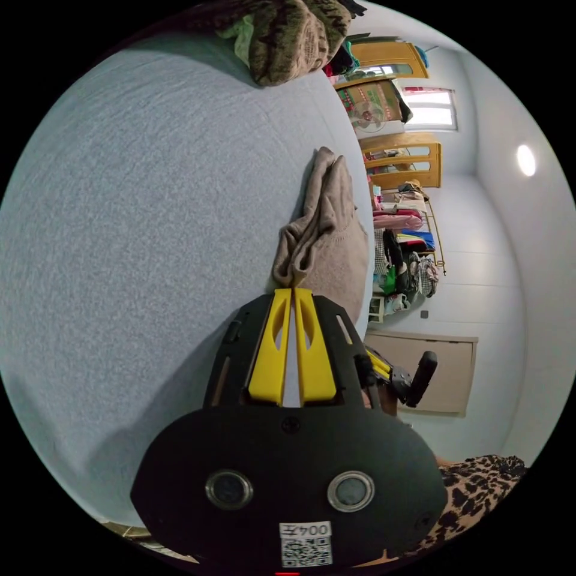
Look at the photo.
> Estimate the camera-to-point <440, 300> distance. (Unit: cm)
180.6 centimetres.
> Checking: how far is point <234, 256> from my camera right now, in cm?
12.7 centimetres.
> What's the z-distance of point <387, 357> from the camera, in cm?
199.0 centimetres.
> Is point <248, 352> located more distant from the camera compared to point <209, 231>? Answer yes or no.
No.
